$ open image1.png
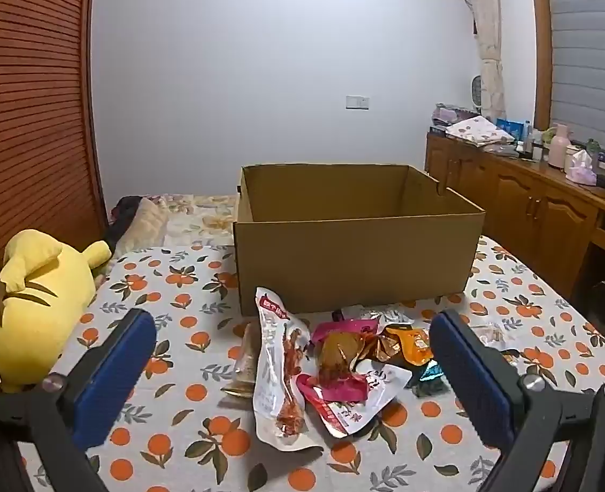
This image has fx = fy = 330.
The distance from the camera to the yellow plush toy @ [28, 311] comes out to 39.7cm.
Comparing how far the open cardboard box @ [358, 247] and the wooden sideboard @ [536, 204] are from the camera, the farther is the wooden sideboard.
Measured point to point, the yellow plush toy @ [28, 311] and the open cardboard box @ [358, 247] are 52.7cm apart.
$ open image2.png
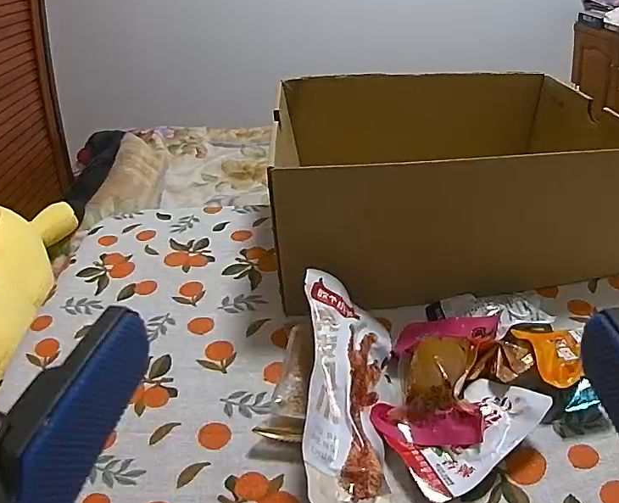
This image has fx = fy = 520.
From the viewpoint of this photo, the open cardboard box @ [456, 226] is 35.9cm away.
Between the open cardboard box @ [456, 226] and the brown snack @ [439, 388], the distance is 12.4cm.
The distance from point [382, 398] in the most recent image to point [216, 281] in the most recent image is 18.6cm.
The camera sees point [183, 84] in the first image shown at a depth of 186.5cm.
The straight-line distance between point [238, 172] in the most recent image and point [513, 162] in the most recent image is 105.9cm.
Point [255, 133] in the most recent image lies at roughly 153.3cm from the camera.
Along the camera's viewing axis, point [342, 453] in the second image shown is 24.8cm out.
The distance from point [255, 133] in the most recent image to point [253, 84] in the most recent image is 75.6cm.
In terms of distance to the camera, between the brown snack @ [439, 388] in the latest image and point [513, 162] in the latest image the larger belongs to point [513, 162] in the latest image.
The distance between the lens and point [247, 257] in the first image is 34.5cm.
